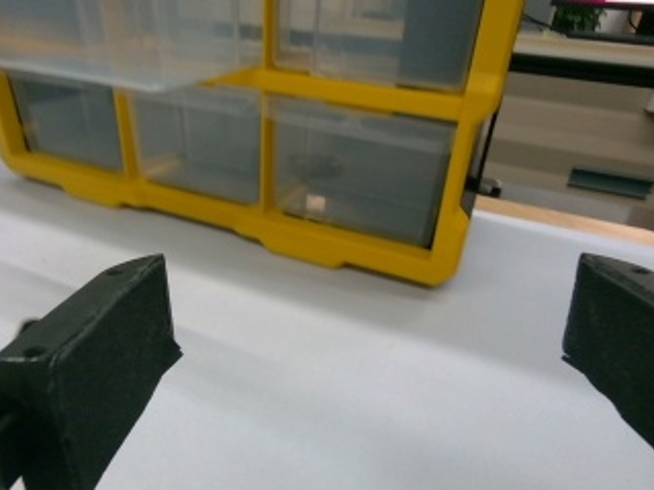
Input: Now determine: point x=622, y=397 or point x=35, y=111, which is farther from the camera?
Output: Point x=35, y=111 is deeper.
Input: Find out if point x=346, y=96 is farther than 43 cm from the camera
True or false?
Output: false
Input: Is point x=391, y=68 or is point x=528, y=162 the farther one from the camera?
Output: Probably point x=528, y=162.
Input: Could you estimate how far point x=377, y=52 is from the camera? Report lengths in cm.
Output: The depth is 24.3 cm.
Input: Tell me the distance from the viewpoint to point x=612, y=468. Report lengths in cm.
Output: Estimated at 17.2 cm.
